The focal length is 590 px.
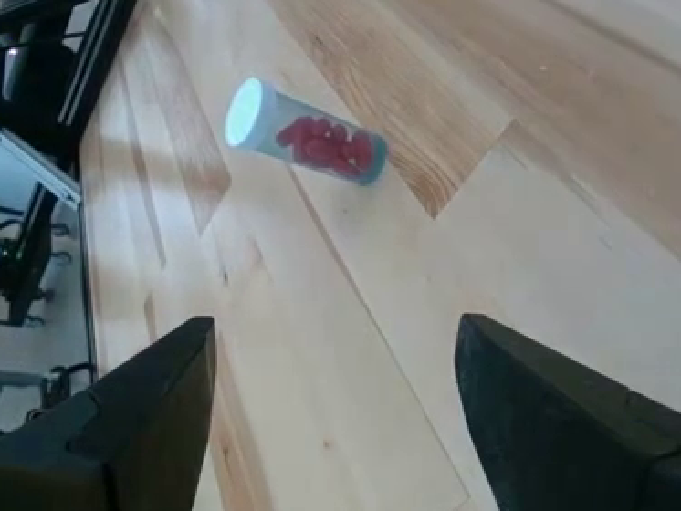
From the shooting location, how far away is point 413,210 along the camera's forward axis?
219 millimetres

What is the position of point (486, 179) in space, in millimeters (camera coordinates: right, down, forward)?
(46, -24, 195)

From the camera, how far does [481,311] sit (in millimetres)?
187

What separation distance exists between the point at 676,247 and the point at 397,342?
9.4 cm

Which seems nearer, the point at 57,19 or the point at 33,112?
the point at 33,112

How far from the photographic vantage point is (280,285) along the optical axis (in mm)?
282

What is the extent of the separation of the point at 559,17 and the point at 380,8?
9.7cm

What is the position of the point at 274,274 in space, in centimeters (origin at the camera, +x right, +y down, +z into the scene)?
(-3.3, 0.9, 28.6)

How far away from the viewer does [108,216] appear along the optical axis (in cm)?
54.9

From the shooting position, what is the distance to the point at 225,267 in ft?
1.088

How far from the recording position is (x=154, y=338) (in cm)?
39.8

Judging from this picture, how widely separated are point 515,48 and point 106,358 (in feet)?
1.312

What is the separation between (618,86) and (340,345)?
0.131 metres

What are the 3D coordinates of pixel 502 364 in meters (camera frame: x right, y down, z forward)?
(0.023, 0.016, 0.089)

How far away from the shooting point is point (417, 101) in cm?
22.9

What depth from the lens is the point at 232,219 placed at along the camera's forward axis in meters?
0.334

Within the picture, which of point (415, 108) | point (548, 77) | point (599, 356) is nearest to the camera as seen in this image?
point (599, 356)

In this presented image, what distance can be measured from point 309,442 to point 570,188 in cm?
14.0

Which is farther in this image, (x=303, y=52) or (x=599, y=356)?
(x=303, y=52)

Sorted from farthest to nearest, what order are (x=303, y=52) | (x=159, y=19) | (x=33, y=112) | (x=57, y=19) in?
1. (x=57, y=19)
2. (x=33, y=112)
3. (x=159, y=19)
4. (x=303, y=52)

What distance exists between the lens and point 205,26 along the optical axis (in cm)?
43.4

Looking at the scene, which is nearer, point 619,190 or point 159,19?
point 619,190

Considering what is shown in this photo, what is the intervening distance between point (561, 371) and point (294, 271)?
7.76 inches
